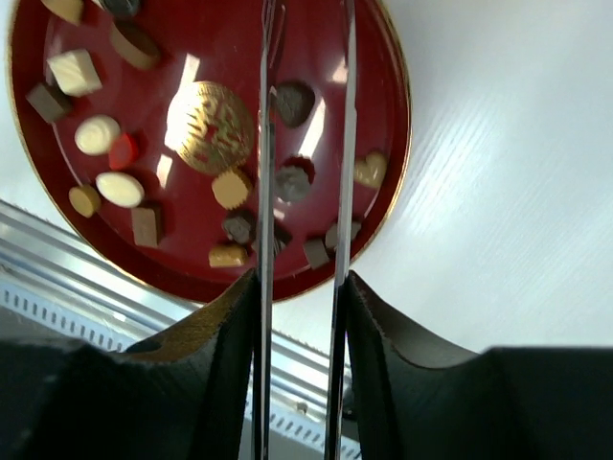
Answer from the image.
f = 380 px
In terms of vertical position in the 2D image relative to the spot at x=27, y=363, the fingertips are further up.
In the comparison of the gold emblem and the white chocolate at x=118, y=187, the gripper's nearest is the gold emblem.
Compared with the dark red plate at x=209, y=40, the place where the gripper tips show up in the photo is lower.
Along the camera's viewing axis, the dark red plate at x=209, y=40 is 10.5 in out.
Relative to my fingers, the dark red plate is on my left.
